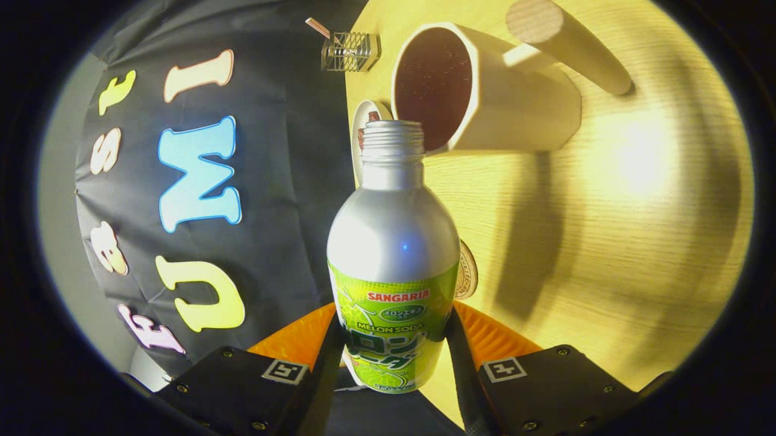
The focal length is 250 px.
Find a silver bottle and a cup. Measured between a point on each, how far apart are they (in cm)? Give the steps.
Silver bottle: at (394, 240), depth ≈ 9.1 cm
Cup: at (530, 101), depth ≈ 10.6 cm
Gap across the image ≈ 10.8 cm
Depth gap = 10.6 − 9.1 = 1.5 cm
Distance = √(gap across the image² + depth gap²) = √(10.8² + 1.5²) = 10.9 cm
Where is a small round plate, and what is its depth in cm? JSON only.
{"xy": [371, 110], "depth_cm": 43.6}
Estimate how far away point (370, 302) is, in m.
0.095
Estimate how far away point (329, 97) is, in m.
0.701
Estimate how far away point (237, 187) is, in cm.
61.6
